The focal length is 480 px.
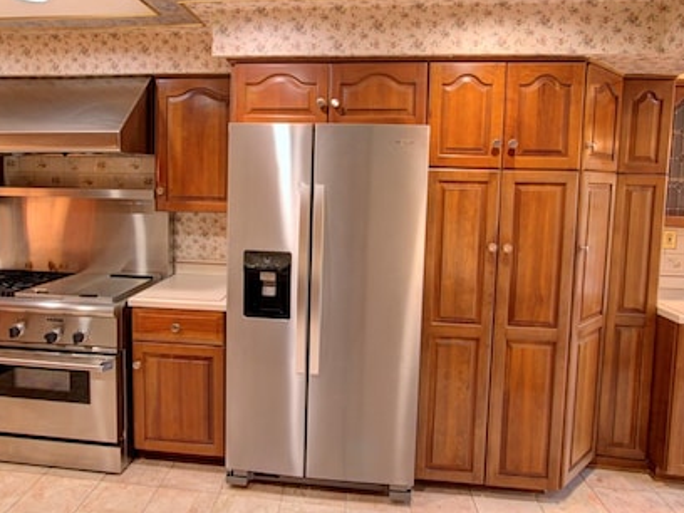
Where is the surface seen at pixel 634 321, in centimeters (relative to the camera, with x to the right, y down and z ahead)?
(155, 33, 278)

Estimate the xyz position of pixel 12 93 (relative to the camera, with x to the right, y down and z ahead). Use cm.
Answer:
(-187, -93, 248)

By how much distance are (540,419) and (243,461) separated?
1.47m

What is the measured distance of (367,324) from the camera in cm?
231

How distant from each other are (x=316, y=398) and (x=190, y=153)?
4.84ft

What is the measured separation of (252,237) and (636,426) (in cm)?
233

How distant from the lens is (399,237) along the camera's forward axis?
7.35ft

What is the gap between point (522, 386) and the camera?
2487mm

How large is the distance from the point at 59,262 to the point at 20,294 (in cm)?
63

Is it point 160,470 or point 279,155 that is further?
point 160,470

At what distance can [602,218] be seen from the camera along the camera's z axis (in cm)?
255

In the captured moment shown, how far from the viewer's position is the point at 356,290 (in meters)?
2.28

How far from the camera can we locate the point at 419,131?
2163 mm

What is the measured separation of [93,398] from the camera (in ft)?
7.98

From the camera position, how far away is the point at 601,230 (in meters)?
2.55

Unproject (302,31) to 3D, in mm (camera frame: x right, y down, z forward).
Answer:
(-190, -1066, 2180)

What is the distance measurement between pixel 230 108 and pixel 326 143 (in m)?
0.62

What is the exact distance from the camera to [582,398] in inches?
105

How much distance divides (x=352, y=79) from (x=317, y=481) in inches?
79.7
